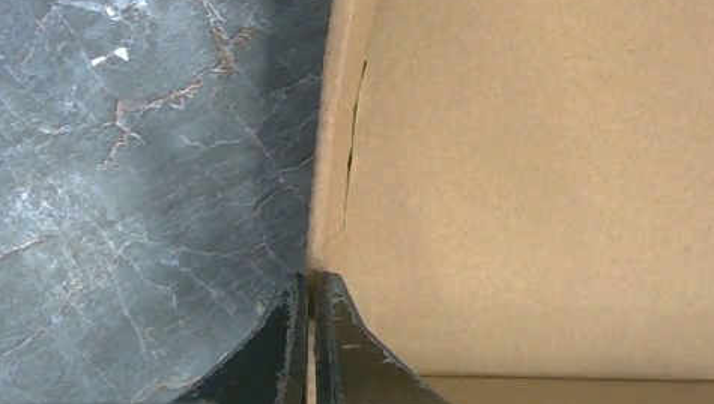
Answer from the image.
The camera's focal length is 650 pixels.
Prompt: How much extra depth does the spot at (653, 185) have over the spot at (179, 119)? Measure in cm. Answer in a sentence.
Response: The spot at (653, 185) is farther from the camera than the spot at (179, 119) by 3.6 cm.

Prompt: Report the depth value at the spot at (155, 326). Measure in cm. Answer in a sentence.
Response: The photo places the spot at (155, 326) at a depth of 16.9 cm.

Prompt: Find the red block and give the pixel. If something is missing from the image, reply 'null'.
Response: null

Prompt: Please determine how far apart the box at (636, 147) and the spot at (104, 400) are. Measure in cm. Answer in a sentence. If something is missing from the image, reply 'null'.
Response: The distance separating the box at (636, 147) and the spot at (104, 400) is roughly 16.6 cm.

